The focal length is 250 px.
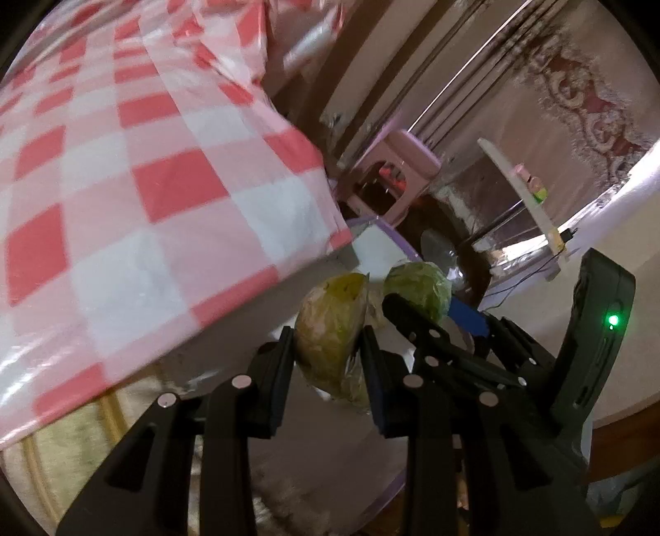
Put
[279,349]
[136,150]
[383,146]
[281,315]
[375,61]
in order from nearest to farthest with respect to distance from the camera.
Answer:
1. [279,349]
2. [136,150]
3. [281,315]
4. [375,61]
5. [383,146]

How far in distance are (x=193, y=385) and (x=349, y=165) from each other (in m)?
1.106

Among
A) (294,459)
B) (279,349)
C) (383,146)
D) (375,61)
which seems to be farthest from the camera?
(383,146)

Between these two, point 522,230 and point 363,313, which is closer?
point 363,313

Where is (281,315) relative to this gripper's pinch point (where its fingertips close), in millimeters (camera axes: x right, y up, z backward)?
(-62, -23, -197)

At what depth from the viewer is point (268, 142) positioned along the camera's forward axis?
7.42 inches

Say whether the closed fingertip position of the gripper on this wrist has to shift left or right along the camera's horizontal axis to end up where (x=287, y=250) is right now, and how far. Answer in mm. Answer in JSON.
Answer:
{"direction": "left", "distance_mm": 25}

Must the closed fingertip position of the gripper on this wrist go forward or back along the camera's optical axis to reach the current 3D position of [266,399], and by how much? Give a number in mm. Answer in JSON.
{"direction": "back", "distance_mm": 58}

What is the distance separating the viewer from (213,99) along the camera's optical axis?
18.5 centimetres

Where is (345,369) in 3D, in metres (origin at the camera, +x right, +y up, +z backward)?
(0.007, -0.042, -0.105)

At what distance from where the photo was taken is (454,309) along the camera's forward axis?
19.4 cm

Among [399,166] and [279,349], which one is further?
[399,166]

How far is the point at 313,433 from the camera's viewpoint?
272 mm

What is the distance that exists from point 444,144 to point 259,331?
1.434m

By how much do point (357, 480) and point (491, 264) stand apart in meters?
1.664

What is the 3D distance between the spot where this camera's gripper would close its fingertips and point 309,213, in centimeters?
8.9

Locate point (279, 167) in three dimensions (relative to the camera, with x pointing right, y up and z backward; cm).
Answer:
(-3.7, 8.0, -18.0)

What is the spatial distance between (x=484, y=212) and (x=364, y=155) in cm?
92.4

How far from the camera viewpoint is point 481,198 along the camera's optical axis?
1.372 m

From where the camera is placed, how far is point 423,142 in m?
1.269

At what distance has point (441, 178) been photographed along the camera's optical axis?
1420 mm

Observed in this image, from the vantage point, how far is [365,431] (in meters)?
0.300

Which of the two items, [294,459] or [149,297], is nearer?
[149,297]

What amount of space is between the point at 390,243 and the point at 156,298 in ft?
0.972

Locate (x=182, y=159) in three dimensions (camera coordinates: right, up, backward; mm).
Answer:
(-102, 78, -143)

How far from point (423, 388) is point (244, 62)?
30.9cm

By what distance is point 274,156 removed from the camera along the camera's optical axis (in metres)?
0.184
